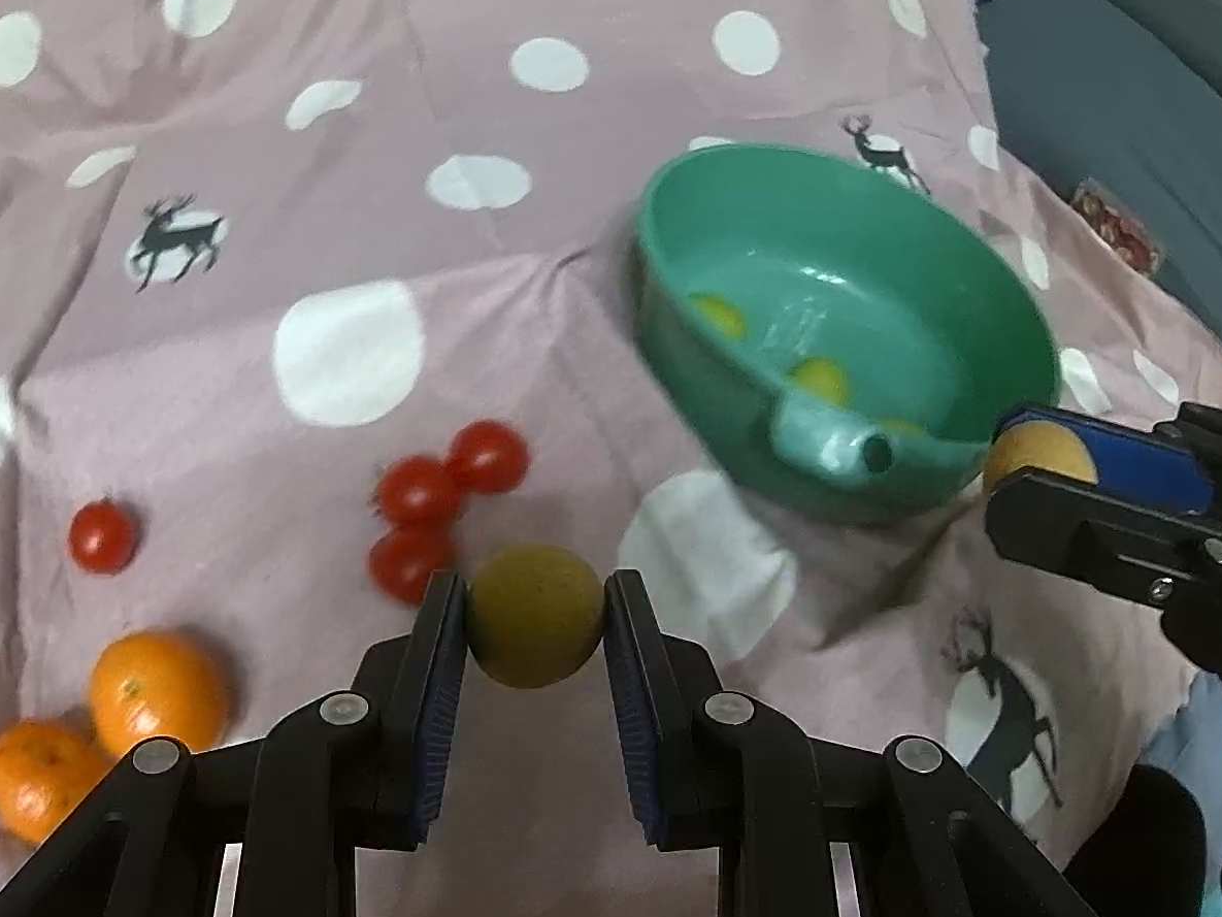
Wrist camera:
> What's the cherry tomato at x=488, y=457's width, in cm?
I'd put it at 3.0cm.
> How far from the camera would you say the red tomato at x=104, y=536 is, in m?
The red tomato at x=104, y=536 sits about 0.196m away.
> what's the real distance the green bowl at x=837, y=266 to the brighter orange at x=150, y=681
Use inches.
Around 14.8in, point to point.
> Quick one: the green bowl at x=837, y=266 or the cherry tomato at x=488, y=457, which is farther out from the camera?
That's the green bowl.
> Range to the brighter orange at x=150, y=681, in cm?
Maybe 14.9cm.
